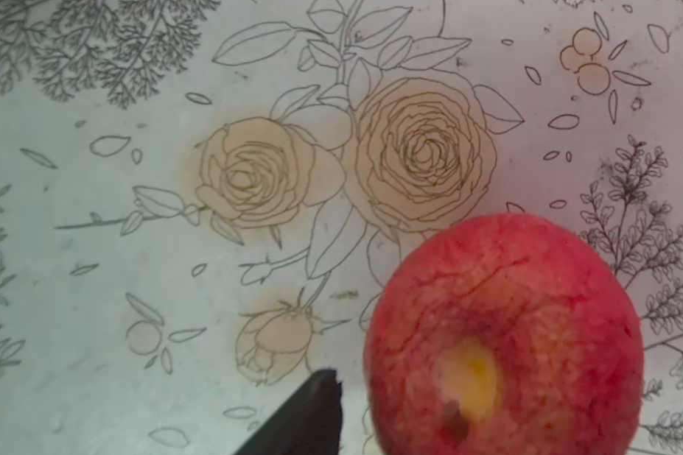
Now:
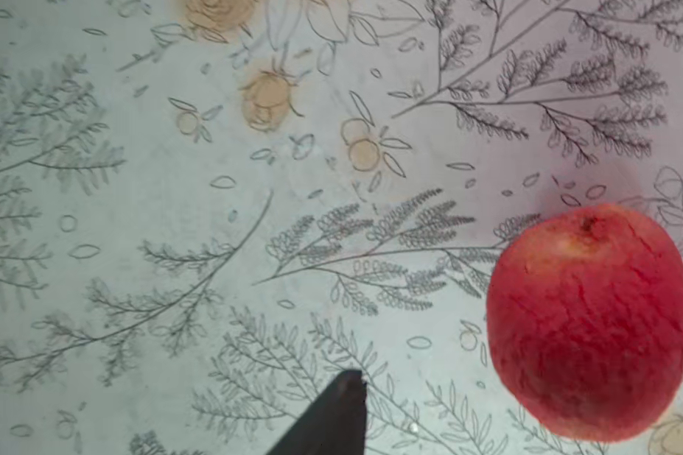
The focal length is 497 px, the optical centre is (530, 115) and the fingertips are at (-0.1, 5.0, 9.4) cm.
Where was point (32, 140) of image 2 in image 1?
out of view
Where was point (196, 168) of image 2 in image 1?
[135, 405]
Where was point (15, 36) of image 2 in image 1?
out of view
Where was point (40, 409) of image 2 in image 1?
out of view
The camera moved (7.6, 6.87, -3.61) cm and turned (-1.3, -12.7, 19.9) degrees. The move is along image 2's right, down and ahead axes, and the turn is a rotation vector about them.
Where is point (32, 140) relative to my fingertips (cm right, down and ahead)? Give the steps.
In image 1: out of view, so can't triangulate
Depth by eye ≈ 17.6 cm
Right of the camera = (x - centre x) · depth / focal length = (32 - 530) · 17.6 / 497 = -17.6 cm
Down from the camera = (y - centre y) · depth / focal length = (140 - 115) · 17.6 / 497 = 0.9 cm
Offset = (right, down, depth) - fingertips = (-17.6, 0.9, 17.6) - (-0.1, 5.0, 9.4) = (-17.5, -4.1, 8.2) cm
Would closing now pinch that exact spot? no
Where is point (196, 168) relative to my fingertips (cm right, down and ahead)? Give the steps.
In image 1: (135, 405)
Lens distortion: small
Without the rotation = (135, 405) rotated by (1.3, 12.7, -19.9) degrees = (391, 444)
Parallax in y = 444 - 168 = 276 px
Pixels from centre = 444 - 115 = 329 px
Depth = (focal length · move down - pixels from centre · move ahead) / parallax = (497 · 6.87 - 329 · (-3.61)) / 276 = (3414.39 - (-1187.69)) / 276 = 4602.08 / 276 = 16.7 cm
Right of the camera = (x - centre x) · depth / focal length = (196 - 530) · 16.7 / 497 = -11.2 cm
Down from the camera = (y - centre y) · depth / focal length = (168 - 115) · 16.7 / 497 = 1.8 cm
Offset = (right, down, depth) - fingertips = (-11.2, 1.8, 16.7) - (-0.1, 5.0, 9.4) = (-11.1, -3.2, 7.3) cm
Would closing now pinch that exact spot? no
